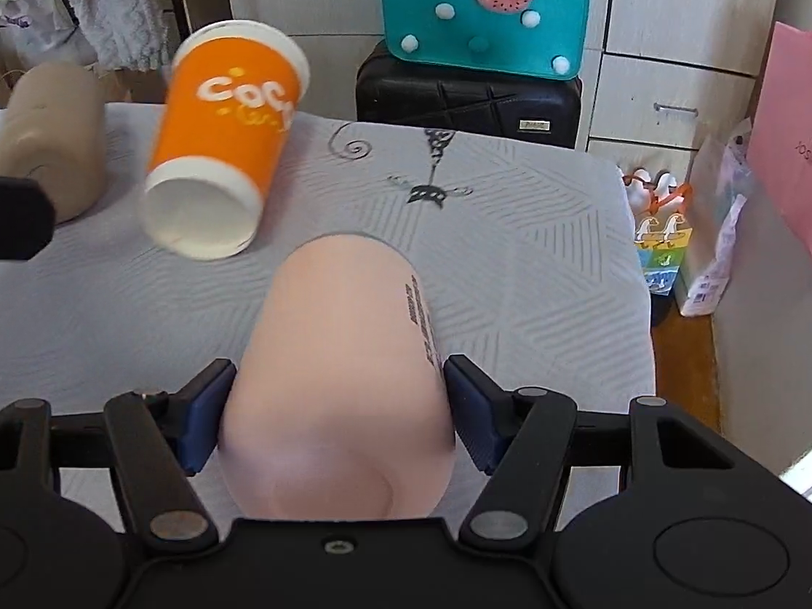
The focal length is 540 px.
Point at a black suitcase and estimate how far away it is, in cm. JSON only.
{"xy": [469, 104], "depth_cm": 76.3}
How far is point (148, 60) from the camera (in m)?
1.07
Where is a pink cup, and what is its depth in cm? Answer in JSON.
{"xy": [342, 366], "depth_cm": 11.9}
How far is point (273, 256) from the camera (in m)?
0.28
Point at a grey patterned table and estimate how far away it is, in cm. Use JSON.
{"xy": [520, 249], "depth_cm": 27.0}
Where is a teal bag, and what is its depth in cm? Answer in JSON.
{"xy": [484, 9], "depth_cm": 68.3}
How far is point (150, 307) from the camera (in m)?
0.26
